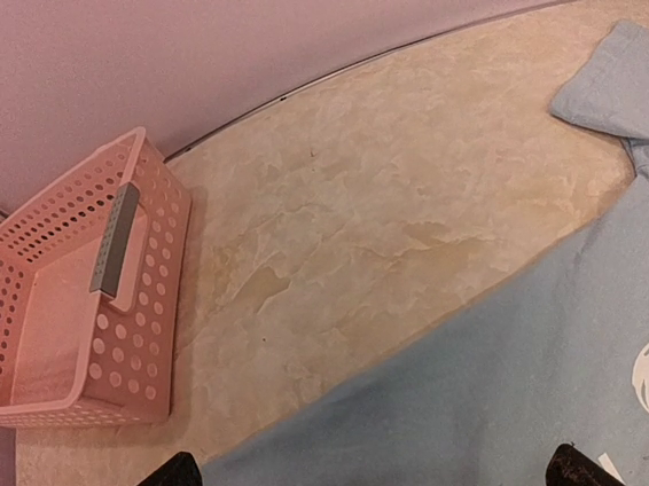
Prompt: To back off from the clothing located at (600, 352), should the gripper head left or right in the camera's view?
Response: Left.

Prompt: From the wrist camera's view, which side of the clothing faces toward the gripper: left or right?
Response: Left.

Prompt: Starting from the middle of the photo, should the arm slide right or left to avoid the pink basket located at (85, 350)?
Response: Right.

